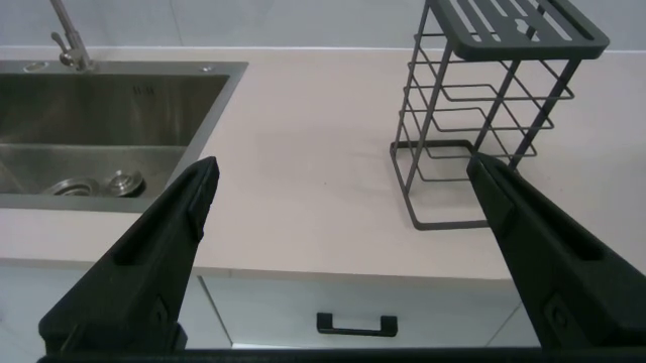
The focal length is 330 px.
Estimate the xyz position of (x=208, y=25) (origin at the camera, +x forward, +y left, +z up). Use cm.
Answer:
(72.4, 25.2, 36.1)

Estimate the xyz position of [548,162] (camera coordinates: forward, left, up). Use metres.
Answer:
(0.453, -0.313, 0.036)

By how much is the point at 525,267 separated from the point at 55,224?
0.465m

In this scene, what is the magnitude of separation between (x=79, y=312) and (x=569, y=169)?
0.539m

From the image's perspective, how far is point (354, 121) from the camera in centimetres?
52.7

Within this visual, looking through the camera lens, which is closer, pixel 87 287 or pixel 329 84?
pixel 87 287

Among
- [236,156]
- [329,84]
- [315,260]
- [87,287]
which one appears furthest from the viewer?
[329,84]

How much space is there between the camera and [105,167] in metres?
0.700

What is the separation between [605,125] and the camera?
51.8 centimetres

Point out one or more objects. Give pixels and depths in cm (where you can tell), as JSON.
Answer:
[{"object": "sink", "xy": [96, 127], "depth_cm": 71.8}, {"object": "rack", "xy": [496, 111]}]

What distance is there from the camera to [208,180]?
0.386 feet

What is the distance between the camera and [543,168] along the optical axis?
44.4 cm

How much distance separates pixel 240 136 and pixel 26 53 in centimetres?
63.3

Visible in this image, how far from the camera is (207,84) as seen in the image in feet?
2.140

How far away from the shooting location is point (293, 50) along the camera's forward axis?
73.2 centimetres

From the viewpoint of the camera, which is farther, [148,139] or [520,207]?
[148,139]

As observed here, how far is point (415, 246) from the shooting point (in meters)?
0.352

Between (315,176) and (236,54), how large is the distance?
438mm
